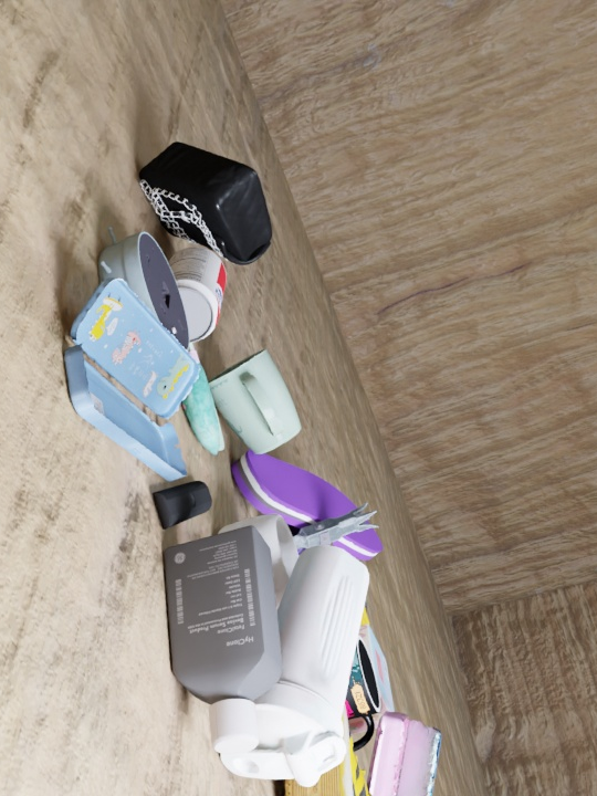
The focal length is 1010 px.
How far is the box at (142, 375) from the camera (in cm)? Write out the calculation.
Edges: (70, 334), (185, 465)
Real span parallel to the image plane ~ 14.9 cm
Span in the image = sqrt((185 - 70)**2 + (465 - 334)**2) = 174 px
Depth = focal length * real span / span in the image = 1010 * 14.9 / 174 = 86.5 cm
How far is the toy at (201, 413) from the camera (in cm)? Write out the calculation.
Edges: (195, 358), (223, 450)
Real span parallel to the image plane ~ 10.2 cm
Span in the image = sqrt((223 - 195)**2 + (450 - 358)**2) = 96 px
Depth = focal length * real span / span in the image = 1010 * 10.2 / 96 = 107.3 cm
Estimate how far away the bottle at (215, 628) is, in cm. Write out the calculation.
Edges: (238, 527), (251, 709)
Real span parallel to the image plane ~ 14.7 cm
Span in the image = sqrt((251 - 238)**2 + (709 - 527)**2) = 182 px
Depth = focal length * real span / span in the image = 1010 * 14.7 / 182 = 81.6 cm
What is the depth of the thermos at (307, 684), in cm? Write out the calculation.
Edges: (310, 547), (279, 779)
Real span parallel to the image plane ~ 20.7 cm
Span in the image = sqrt((310 - 279)**2 + (779 - 547)**2) = 234 px
Depth = focal length * real span / span in the image = 1010 * 20.7 / 234 = 89.3 cm
